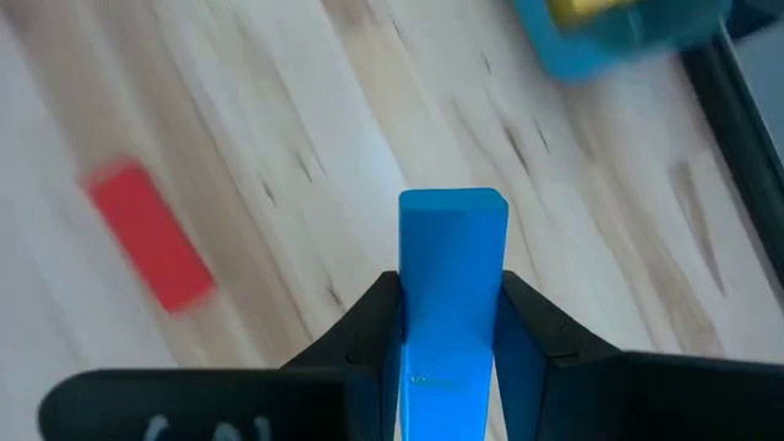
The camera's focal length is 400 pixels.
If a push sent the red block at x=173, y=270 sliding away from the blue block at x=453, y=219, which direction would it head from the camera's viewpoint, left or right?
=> left
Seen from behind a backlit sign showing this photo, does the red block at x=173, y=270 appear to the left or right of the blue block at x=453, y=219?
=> right
